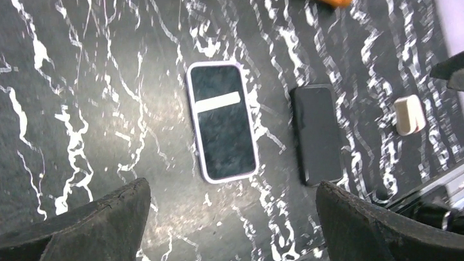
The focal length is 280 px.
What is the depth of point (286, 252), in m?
0.395
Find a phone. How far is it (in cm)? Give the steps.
Pixel: (220, 108)
Edges: (212, 61), (232, 180)
Size in pixels = sqrt((232 - 212)**2 + (180 - 61)**2) = 121 px
Actual size ~ 15.3 cm
Distance = focal length * actual size / size in pixels = 280 * 15.3 / 121 = 35.4 cm
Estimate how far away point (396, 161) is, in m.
0.498
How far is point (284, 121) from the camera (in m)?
0.406
